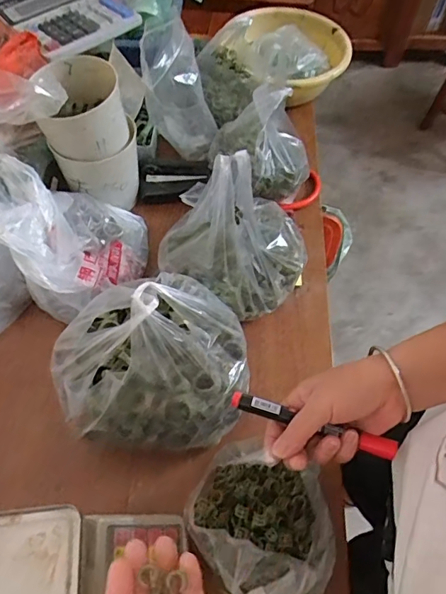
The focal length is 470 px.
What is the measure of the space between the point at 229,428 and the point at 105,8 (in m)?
0.63

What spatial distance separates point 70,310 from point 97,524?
0.28 meters

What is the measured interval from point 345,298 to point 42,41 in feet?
3.62

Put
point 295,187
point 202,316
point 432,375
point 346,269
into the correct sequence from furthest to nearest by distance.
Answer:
point 346,269 > point 295,187 > point 202,316 > point 432,375

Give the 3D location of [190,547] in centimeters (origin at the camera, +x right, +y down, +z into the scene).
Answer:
(-3.0, 23.1, 43.8)

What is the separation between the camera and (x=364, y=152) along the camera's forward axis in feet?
5.97

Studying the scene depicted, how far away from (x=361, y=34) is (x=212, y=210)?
1827mm

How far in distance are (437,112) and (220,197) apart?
1.58 meters

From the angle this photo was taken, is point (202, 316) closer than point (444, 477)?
No

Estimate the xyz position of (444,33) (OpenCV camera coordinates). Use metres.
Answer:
(0.917, -1.090, 1.961)

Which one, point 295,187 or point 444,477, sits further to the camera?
point 295,187

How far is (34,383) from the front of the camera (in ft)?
1.84

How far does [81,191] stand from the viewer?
2.184ft

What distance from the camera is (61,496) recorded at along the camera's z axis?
508 millimetres

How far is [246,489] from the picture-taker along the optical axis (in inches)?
18.87

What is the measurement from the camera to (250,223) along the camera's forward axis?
21.45 inches

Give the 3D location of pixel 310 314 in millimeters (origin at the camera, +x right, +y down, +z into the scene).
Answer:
(116, 23, 629)

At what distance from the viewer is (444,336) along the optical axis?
1.254ft

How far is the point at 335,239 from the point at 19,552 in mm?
879

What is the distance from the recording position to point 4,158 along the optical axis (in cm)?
58.8

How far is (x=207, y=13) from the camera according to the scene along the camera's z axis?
4.391ft

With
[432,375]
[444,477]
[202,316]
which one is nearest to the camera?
[444,477]

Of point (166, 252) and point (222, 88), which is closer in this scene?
point (166, 252)
